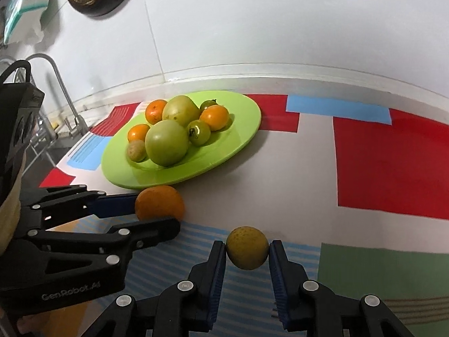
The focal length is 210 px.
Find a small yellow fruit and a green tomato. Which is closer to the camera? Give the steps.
Small yellow fruit: at (246, 243), depth ≈ 11.0 cm
Green tomato: at (166, 141), depth ≈ 19.4 cm
Depths: 11.0 < 19.4
Closer: small yellow fruit
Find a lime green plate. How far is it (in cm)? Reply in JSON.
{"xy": [226, 143], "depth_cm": 21.9}
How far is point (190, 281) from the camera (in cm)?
7.9
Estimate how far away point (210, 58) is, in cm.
29.0
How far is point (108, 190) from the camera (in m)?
0.211
